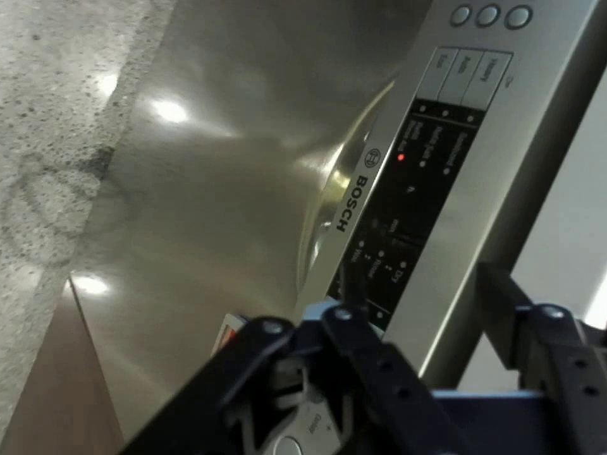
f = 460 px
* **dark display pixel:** (415, 195)
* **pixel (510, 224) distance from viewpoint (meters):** 0.210
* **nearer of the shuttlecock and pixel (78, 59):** Not in the image.
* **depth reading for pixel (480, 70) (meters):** 0.227
